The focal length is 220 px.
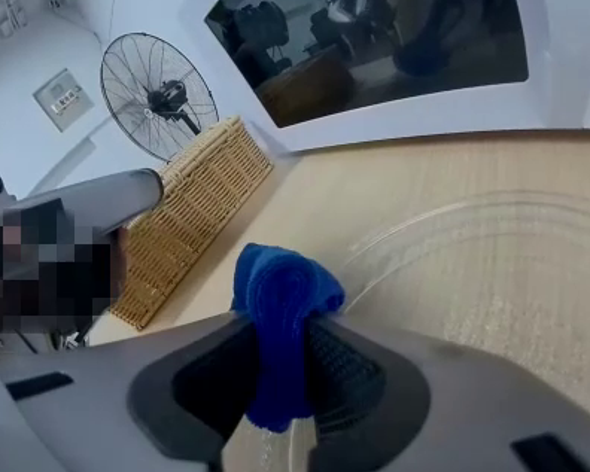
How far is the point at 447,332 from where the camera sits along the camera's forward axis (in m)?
0.104

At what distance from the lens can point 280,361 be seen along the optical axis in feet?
0.331

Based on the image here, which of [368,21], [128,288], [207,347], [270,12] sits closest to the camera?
[207,347]

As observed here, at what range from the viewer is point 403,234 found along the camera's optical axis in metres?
0.154

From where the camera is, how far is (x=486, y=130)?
14.2 centimetres

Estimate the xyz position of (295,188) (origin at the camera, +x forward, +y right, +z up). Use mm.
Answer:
(270, 1, 58)

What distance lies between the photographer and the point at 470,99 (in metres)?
0.131

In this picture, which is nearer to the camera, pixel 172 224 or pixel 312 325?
pixel 312 325

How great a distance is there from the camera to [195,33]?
0.196 m

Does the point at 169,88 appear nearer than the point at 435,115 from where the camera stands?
No

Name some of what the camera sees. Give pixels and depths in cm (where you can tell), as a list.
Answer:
- glass turntable plate [549, 307]
- blue cloth [283, 304]: 9.6 cm

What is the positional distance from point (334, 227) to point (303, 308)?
0.360ft

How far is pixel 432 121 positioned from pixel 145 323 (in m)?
0.373

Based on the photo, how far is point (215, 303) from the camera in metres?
0.211

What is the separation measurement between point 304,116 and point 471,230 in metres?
0.206

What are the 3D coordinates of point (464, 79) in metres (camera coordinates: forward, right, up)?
(0.123, 0.130, 0.111)

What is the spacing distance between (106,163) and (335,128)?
2879 millimetres

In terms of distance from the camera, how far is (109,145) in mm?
1956
